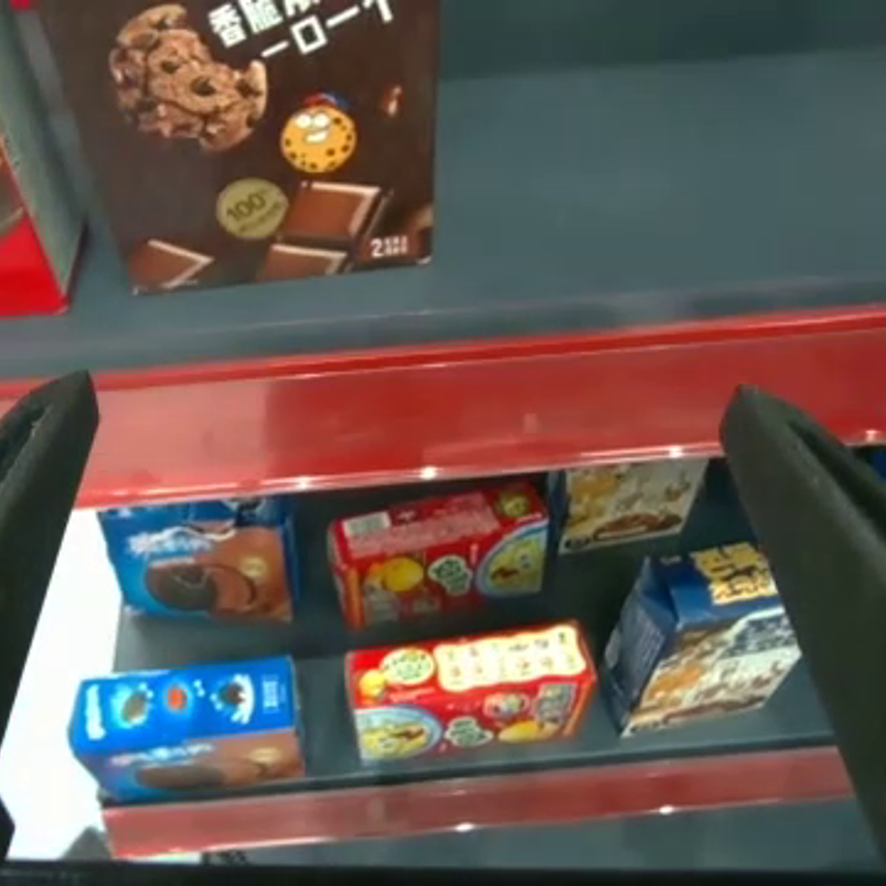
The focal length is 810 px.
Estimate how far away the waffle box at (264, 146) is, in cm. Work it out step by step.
True span ≈ 8.6 cm
Endpoints: (84, 146), (431, 146)
Apparent span = 431 − 84 = 347 px
Depth = focal length × true span / apparent span = 810 × 8.6 / 347 = 20.1 cm
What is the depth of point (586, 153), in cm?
26.2
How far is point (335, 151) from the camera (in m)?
0.203
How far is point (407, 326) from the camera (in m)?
0.218
